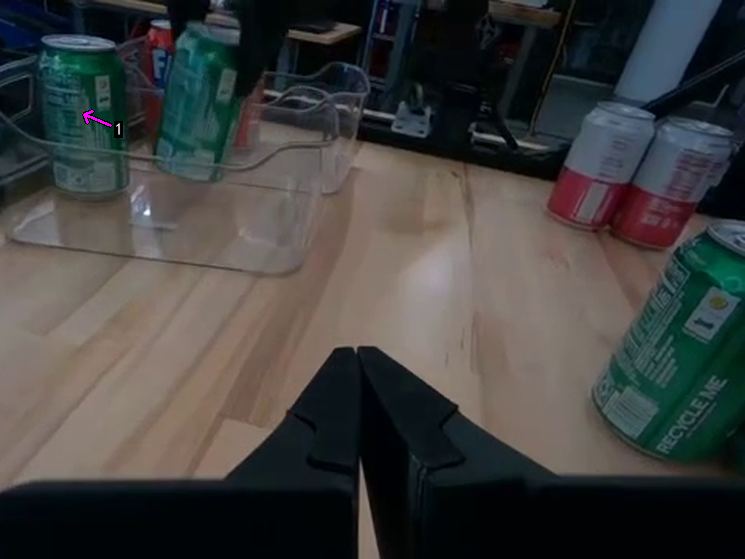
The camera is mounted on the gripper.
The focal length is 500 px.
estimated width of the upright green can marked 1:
6.2 cm
